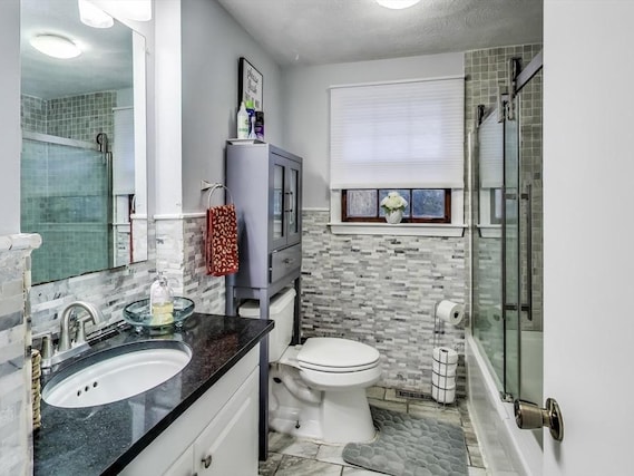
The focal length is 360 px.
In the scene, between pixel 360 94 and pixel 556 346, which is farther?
pixel 360 94

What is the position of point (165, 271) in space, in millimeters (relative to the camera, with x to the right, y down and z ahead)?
(-700, 154, 1658)

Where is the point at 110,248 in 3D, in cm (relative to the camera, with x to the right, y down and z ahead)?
(-82, 4, 143)

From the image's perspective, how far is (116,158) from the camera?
1.46m

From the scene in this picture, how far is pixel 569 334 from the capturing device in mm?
564

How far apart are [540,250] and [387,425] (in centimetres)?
138

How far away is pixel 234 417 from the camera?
4.10ft

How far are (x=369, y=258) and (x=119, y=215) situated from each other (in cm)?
173

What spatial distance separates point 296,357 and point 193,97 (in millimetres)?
1483

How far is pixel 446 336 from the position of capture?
8.41ft

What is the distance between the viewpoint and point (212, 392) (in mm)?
1086

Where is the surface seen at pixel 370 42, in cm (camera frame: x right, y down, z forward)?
(35, -129, 237)

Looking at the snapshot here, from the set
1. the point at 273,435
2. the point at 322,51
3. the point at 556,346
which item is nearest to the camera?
the point at 556,346

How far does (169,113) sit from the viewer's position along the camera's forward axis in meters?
1.64

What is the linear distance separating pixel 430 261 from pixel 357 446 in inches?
51.1

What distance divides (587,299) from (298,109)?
8.53 ft

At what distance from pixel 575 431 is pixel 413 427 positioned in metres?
1.86

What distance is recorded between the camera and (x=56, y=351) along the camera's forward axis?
112cm

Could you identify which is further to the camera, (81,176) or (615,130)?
(81,176)

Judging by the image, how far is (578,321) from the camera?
535 mm

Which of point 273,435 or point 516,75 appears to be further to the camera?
point 273,435

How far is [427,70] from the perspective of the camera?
257 centimetres

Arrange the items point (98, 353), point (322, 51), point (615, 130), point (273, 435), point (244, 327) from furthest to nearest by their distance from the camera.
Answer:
point (322, 51) → point (273, 435) → point (244, 327) → point (98, 353) → point (615, 130)
